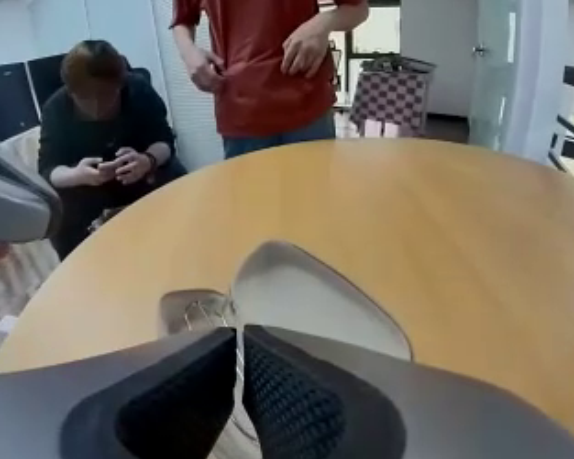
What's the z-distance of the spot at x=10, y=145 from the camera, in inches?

around 42.0 in

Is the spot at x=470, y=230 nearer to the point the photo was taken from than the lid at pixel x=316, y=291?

no

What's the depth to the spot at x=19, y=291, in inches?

around 42.5 in

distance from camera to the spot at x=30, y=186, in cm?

around 10.6 cm

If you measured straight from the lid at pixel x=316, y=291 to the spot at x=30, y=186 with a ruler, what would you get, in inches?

around 8.4 in

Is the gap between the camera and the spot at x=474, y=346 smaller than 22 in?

yes

